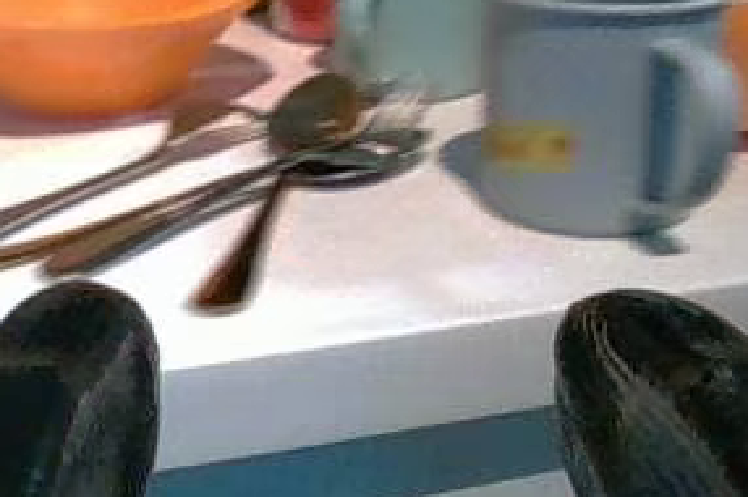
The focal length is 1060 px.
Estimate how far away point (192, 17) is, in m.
0.447
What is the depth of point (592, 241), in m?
0.354
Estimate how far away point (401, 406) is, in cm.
31.3
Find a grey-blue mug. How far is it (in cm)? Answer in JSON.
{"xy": [613, 79], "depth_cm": 33.1}
